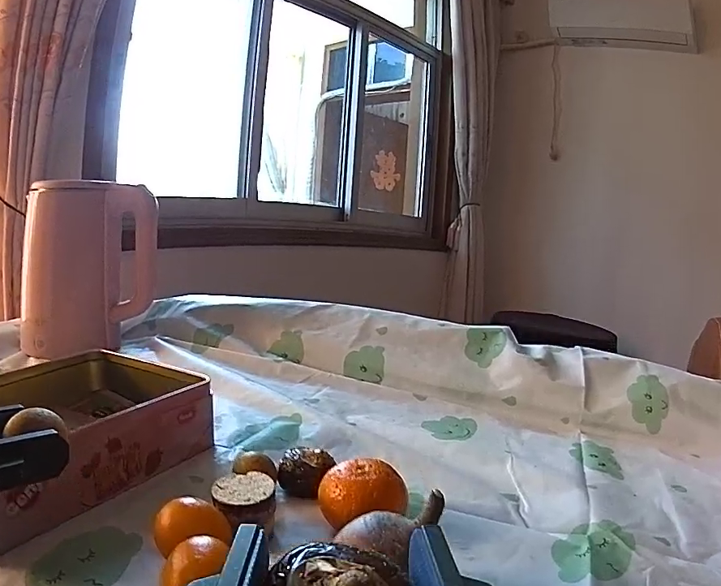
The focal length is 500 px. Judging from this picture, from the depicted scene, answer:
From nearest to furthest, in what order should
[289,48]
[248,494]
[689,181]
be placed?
[248,494] → [289,48] → [689,181]

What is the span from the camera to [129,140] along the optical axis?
52.86 inches

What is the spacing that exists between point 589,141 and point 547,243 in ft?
1.997

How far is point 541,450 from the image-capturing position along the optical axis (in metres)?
0.360

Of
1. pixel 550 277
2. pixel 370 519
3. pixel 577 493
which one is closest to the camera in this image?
pixel 370 519

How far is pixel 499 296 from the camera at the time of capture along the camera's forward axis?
2.679 m

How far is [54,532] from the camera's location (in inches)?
7.90

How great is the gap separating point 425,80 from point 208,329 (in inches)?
87.79

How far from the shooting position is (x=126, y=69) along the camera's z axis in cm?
122.7

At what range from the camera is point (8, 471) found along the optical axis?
12.7 cm

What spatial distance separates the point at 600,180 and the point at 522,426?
2316 millimetres

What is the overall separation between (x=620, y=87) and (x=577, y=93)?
0.245 m

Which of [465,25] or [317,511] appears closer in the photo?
[317,511]

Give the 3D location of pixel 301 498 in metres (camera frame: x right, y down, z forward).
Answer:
(-0.034, 0.118, 0.269)

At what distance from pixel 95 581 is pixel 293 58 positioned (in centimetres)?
196.3

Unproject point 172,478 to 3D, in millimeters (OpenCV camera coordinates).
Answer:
(-117, 110, 275)

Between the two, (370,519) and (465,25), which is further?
(465,25)

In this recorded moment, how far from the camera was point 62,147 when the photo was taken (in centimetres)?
105.4

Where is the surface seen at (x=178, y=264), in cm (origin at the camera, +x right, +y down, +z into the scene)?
(-54.3, -10.3, 144.1)

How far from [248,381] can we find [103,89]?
115.2 centimetres

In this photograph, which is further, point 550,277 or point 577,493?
point 550,277

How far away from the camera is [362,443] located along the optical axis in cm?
34.2

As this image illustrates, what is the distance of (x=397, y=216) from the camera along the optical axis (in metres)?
2.342
